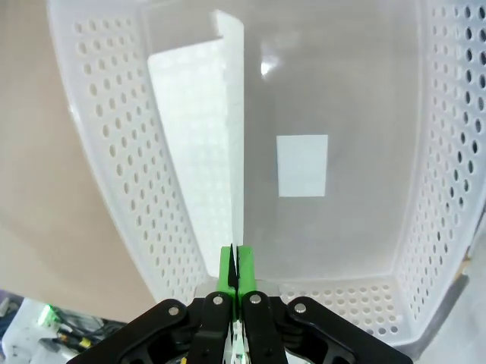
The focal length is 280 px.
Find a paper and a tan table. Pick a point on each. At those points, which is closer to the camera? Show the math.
Paper: at (201, 144), depth ≈ 19.6 cm
Tan table: at (38, 189), depth ≈ 25.1 cm
Compare the depths: 19.6 < 25.1
Closer: paper
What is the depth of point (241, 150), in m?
0.195
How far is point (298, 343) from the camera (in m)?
0.089
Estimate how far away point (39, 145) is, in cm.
22.0
